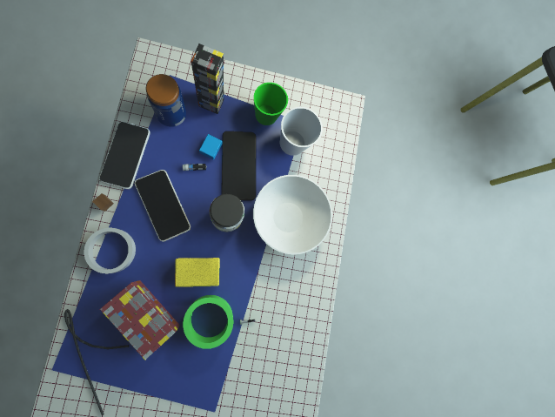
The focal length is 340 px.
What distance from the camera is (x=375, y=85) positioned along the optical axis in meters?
1.598

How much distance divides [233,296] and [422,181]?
117.8 centimetres

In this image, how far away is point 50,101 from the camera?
53.63 inches

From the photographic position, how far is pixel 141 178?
722 millimetres

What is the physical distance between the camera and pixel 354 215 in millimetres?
1489

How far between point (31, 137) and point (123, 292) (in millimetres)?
1073

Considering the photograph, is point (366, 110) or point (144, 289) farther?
point (366, 110)

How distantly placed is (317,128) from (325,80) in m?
0.950

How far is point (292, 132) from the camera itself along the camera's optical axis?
0.794 m

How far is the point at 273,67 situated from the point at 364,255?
93.6 centimetres

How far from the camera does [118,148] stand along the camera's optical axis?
2.377 feet

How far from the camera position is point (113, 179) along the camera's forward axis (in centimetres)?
71.3

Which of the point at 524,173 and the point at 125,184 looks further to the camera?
the point at 524,173

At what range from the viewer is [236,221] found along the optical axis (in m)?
0.647

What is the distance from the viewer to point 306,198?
2.503 ft

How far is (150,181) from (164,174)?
34mm

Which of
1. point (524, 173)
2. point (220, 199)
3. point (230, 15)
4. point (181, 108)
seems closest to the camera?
point (220, 199)

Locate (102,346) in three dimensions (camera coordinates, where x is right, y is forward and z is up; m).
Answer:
(-0.348, 0.668, -0.274)

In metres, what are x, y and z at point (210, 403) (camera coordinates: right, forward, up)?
(-0.136, 0.687, -0.397)

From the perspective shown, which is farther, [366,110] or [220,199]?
[366,110]

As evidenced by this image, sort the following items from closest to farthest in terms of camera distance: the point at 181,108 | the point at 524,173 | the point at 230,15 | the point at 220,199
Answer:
the point at 220,199 → the point at 181,108 → the point at 524,173 → the point at 230,15

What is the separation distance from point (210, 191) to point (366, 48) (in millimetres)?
1275

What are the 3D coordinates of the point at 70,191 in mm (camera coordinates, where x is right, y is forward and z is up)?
(-815, 1324, 65)
